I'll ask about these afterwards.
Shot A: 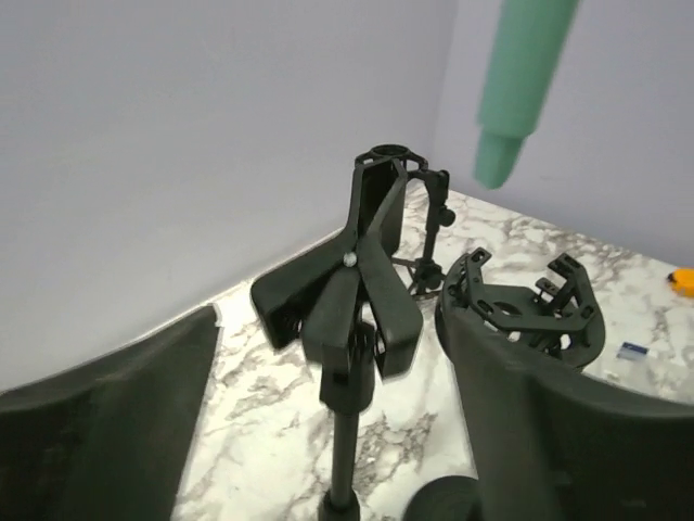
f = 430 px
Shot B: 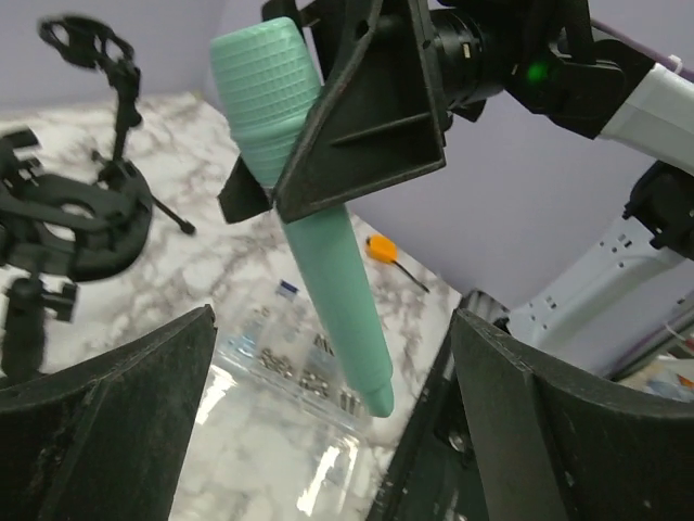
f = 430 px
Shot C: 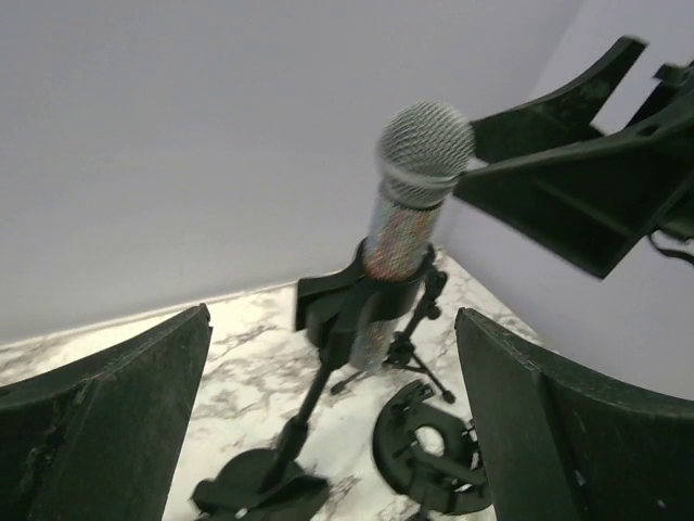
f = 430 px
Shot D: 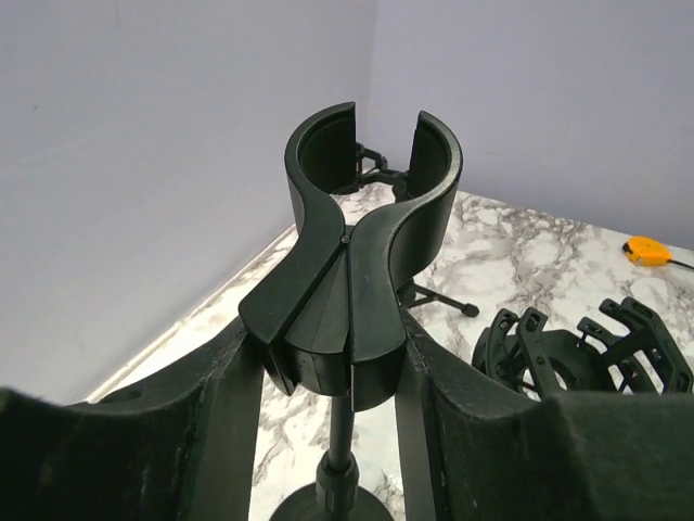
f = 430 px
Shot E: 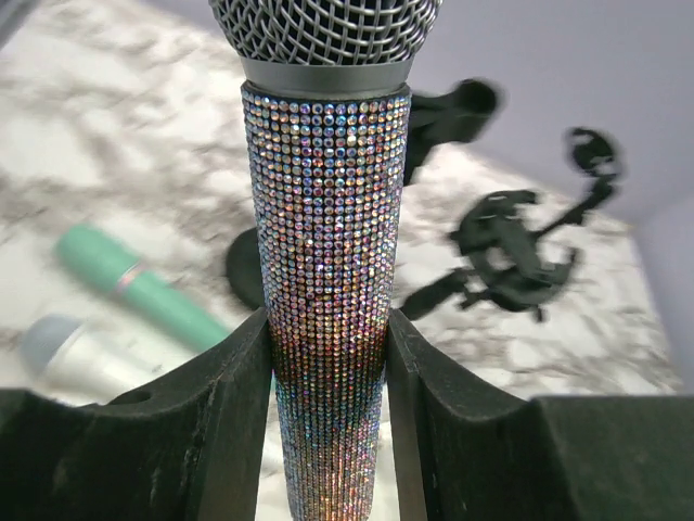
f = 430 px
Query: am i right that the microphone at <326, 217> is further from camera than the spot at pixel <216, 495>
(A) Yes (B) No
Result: A
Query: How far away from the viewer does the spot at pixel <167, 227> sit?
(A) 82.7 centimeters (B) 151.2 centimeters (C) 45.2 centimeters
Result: C
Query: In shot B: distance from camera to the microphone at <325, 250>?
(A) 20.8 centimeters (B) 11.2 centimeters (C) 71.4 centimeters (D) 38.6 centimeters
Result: A
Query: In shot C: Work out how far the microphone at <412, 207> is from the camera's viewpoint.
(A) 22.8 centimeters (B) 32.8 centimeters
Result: A
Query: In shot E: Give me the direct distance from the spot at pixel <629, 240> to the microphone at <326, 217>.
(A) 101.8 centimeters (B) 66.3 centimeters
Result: A
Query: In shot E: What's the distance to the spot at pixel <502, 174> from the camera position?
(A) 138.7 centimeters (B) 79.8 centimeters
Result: B
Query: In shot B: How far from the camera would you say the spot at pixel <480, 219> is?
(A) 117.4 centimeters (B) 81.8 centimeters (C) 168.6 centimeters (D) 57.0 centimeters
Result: B
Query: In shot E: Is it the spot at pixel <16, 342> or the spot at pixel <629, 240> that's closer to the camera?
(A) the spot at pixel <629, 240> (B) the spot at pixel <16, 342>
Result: B
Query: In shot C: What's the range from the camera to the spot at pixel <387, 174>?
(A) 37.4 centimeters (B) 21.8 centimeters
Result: B
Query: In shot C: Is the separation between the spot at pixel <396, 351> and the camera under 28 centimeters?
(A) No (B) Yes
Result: A
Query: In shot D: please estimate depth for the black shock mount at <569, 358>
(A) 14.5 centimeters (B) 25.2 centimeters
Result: B
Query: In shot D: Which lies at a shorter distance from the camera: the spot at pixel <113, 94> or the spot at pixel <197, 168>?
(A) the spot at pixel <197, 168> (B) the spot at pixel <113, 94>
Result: B
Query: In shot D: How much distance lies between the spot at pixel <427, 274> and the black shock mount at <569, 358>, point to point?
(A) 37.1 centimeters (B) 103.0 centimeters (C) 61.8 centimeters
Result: A
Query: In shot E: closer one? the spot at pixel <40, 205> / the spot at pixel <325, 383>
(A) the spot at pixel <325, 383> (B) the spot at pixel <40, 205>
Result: A
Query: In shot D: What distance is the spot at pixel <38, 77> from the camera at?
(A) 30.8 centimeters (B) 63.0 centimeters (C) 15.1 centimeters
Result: A
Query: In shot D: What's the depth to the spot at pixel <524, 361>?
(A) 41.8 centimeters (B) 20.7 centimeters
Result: B
